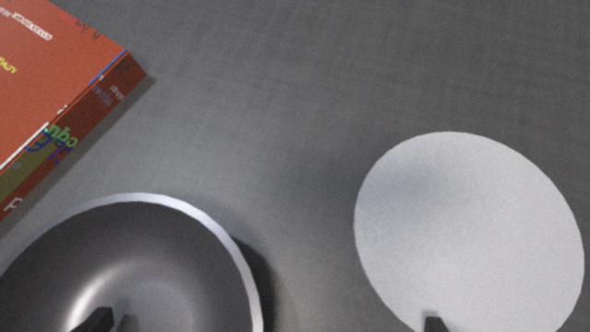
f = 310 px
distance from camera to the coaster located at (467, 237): 12.4cm
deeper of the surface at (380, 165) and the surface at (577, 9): the surface at (577, 9)
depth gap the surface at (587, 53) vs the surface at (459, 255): 3.5cm
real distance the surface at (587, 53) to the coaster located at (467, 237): 11.9cm
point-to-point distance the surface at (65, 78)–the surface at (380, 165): 14.7cm
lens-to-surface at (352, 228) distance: 13.1cm
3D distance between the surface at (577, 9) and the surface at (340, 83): 13.4cm
